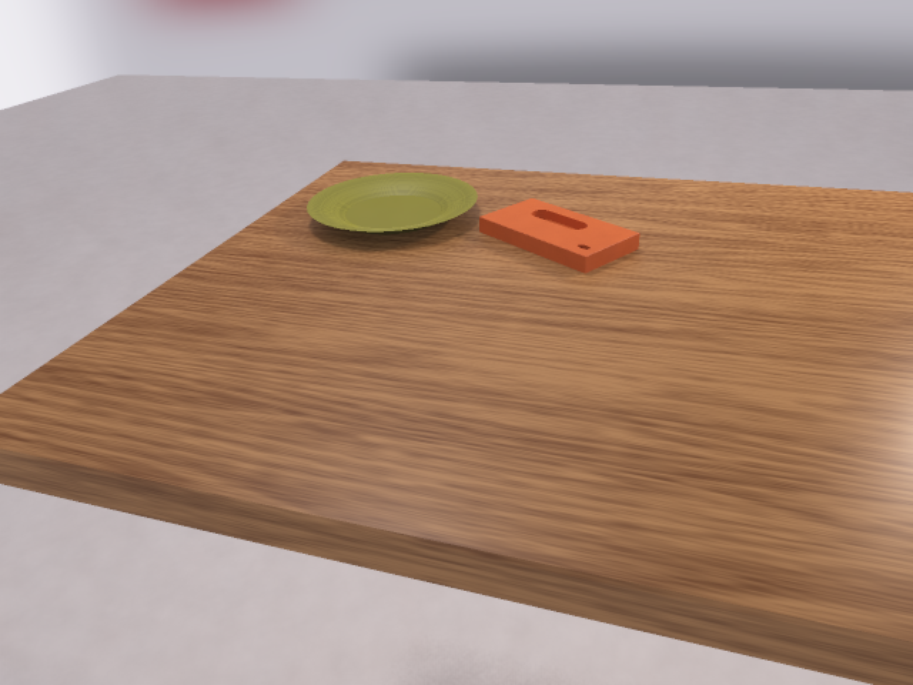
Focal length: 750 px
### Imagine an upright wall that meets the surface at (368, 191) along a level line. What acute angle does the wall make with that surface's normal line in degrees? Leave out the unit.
21

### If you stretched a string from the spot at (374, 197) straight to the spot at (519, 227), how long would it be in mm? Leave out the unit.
191

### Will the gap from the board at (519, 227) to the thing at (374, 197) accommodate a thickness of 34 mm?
no

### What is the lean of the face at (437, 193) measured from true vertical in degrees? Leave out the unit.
68

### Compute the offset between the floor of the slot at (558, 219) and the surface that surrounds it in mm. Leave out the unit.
9

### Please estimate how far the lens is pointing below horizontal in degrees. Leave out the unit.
30

